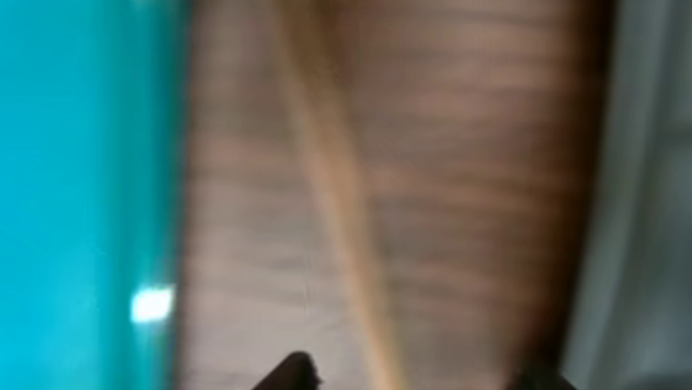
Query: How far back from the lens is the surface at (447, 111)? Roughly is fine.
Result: 14 cm
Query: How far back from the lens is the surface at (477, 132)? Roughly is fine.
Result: 14 cm
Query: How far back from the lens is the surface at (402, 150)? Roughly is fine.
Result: 15 cm
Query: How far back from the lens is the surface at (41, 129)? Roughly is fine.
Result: 14 cm
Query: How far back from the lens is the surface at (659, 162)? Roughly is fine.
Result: 14 cm
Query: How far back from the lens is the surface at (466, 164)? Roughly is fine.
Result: 15 cm
